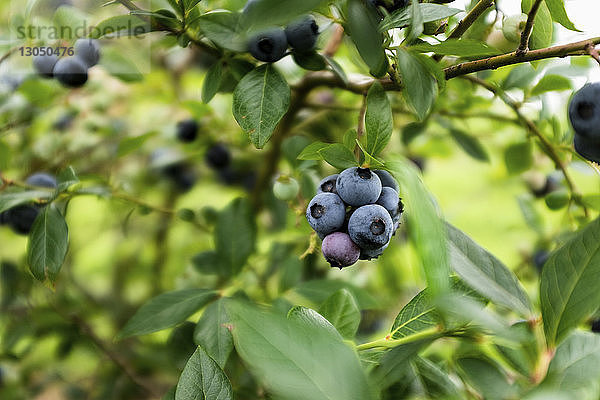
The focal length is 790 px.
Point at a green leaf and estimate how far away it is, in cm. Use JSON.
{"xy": [424, 226], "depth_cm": 20.8}
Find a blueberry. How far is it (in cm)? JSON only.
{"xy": [370, 227], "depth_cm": 25.1}
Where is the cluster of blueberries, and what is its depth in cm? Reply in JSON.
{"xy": [355, 214], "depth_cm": 25.5}
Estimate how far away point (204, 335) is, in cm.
29.6
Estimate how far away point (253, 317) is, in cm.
21.0
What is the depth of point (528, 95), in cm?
35.4
